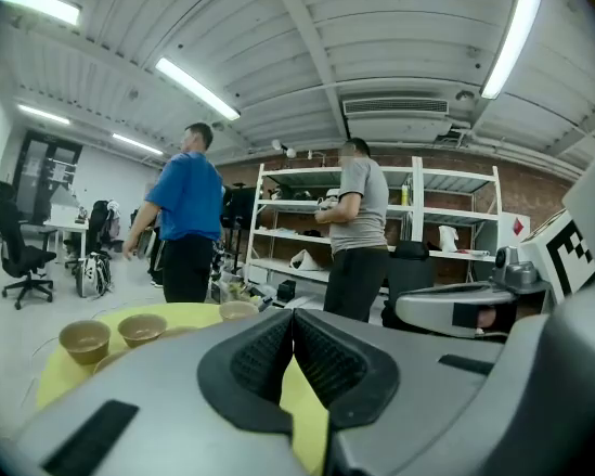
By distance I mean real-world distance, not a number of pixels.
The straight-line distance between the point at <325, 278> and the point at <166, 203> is 5.5 feet.
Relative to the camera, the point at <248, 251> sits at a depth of 7.6 feet.
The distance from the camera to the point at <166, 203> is 2.1 feet.
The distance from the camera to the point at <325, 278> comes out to 6.2 feet.
